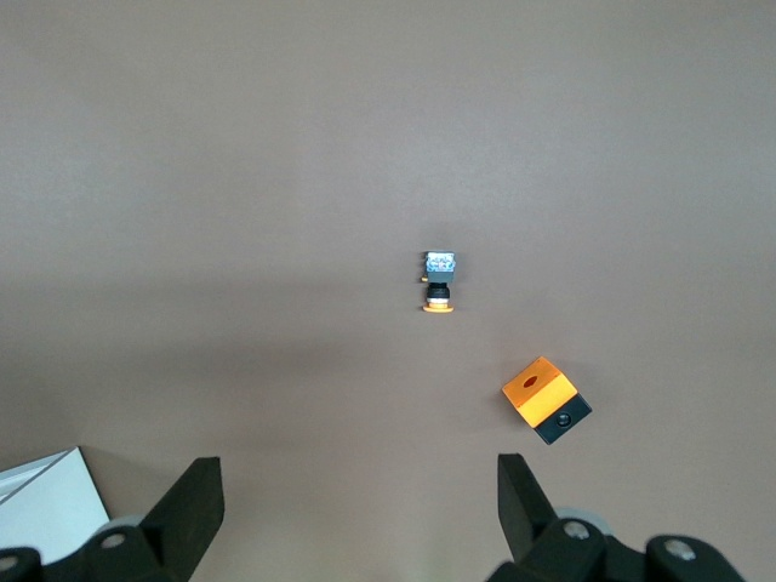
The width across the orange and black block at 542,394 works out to 72 mm.
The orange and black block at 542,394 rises 78 mm from the table.
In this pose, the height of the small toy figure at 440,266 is 28 mm.
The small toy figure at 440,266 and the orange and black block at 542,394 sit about 200 mm from each other.
